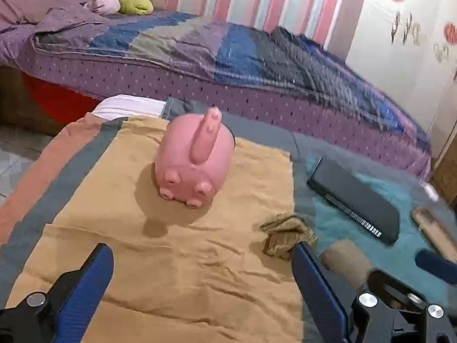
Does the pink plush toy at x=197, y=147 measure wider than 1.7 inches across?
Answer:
yes
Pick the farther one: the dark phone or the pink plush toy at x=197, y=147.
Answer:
the dark phone
